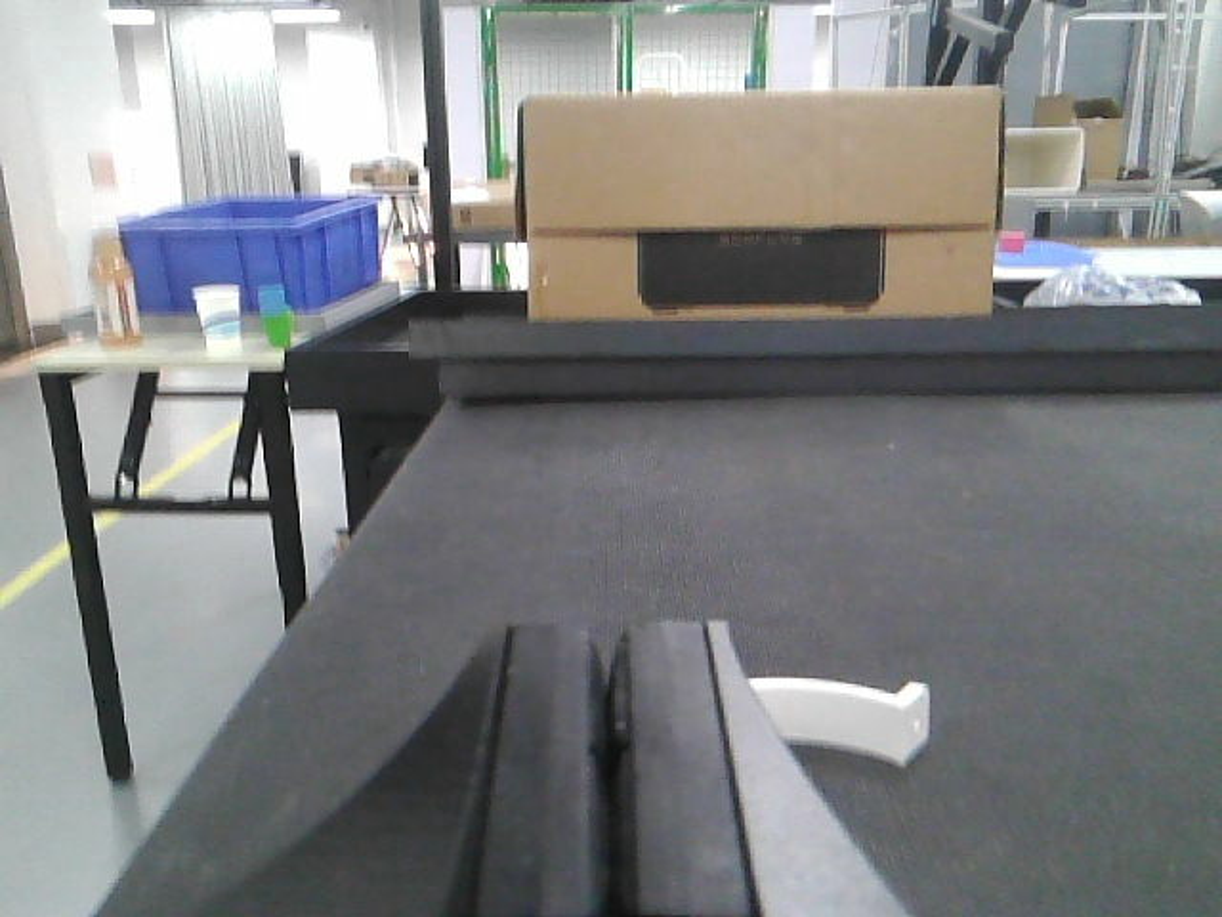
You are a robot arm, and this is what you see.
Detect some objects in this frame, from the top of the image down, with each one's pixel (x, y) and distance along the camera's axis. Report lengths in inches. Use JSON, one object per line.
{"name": "brown cardboard box", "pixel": [883, 203], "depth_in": 35.8}
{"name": "blue plastic crate", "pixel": [323, 251], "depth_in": 60.1}
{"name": "plastic bottle", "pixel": [111, 274], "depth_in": 54.2}
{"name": "clear plastic bag", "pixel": [1077, 285], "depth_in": 65.4}
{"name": "white paper cup", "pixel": [218, 308], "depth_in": 54.2}
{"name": "green cup", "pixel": [277, 327], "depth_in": 53.4}
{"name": "white plastic part", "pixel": [892, 728], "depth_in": 15.2}

